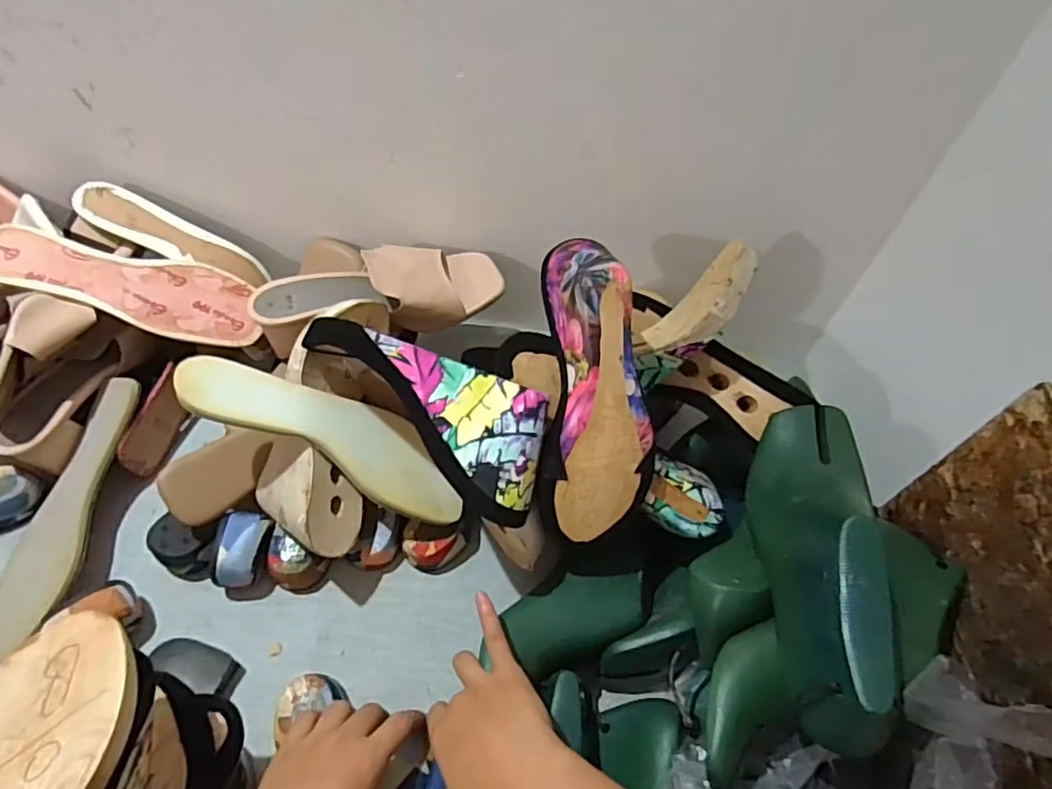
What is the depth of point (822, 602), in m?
0.364
